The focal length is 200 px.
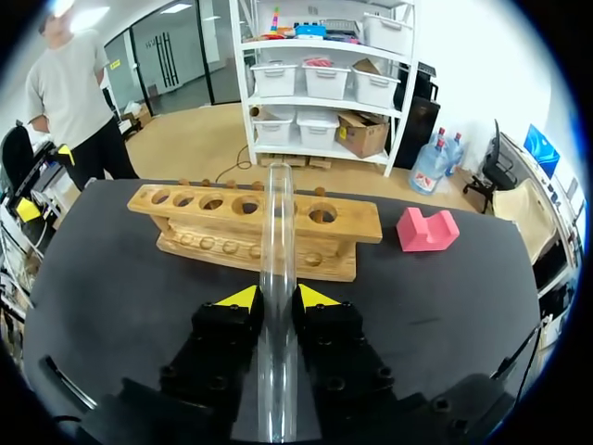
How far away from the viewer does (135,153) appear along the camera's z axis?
2.028 metres

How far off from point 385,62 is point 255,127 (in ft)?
4.146

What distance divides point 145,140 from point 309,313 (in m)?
3.233

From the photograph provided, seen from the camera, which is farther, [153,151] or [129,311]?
[153,151]

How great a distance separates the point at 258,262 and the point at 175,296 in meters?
0.104

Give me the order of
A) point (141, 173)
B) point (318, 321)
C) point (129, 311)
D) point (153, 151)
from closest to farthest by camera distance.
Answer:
point (318, 321) → point (129, 311) → point (141, 173) → point (153, 151)

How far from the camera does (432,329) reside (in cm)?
14.3

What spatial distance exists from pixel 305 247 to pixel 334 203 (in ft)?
0.235

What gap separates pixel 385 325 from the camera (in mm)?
157

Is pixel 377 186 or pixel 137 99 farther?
pixel 137 99

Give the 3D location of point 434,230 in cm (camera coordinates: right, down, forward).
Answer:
(19.5, 1.9, 20.0)

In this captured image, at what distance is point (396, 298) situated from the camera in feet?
0.573

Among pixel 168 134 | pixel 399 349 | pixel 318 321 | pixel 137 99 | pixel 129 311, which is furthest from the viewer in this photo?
pixel 137 99

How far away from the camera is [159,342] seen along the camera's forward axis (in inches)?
5.67

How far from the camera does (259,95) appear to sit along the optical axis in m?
1.162

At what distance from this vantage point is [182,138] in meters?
2.090

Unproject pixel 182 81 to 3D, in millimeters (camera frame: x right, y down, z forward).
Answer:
(-1798, -2385, 2496)

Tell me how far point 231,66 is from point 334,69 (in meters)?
2.363

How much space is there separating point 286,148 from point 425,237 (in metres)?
1.371

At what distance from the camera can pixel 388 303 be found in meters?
0.172

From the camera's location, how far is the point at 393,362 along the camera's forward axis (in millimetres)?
129

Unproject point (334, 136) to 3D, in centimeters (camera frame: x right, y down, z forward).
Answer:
(41.1, -64.2, 145.6)

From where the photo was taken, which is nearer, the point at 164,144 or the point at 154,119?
the point at 164,144
